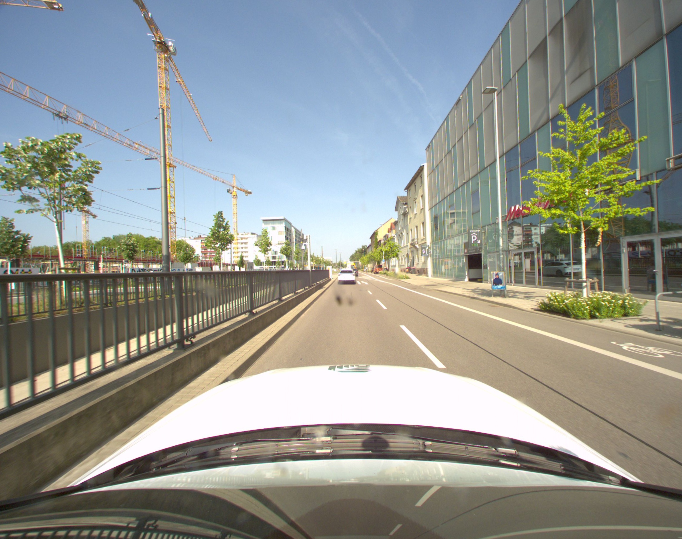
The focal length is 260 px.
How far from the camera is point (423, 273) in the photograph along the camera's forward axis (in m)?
37.7

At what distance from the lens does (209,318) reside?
4.05m

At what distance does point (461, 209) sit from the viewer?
24777 millimetres

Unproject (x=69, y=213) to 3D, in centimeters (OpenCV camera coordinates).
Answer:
(-919, -180, 849)

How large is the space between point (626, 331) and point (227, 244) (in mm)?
19965

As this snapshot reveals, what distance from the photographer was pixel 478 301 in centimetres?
1225

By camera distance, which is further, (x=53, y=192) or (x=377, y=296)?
(x=377, y=296)

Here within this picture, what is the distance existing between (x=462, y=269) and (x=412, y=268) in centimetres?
1624

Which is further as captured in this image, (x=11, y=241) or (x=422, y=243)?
(x=422, y=243)

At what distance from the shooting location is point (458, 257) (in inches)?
1024

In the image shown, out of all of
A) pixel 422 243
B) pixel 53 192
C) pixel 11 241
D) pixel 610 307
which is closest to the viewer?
pixel 610 307

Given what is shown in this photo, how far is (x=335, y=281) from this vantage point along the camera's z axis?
31202mm

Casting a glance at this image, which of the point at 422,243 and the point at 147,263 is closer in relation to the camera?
the point at 422,243

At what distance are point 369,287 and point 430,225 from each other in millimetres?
17458

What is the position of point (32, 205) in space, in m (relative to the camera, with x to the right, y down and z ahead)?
(-9.59, -1.90, 7.82)

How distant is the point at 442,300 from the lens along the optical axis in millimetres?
12602

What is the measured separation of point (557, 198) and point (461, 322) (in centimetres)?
525

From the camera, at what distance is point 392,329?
21.4 ft

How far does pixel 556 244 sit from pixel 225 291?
47706 mm

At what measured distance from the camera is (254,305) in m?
6.06

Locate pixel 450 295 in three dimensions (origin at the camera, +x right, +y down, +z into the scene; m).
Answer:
(6.36, 1.63, 15.48)

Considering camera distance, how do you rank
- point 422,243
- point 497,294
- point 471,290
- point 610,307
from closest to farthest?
point 610,307
point 497,294
point 471,290
point 422,243

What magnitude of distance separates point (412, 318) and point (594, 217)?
6.22 metres
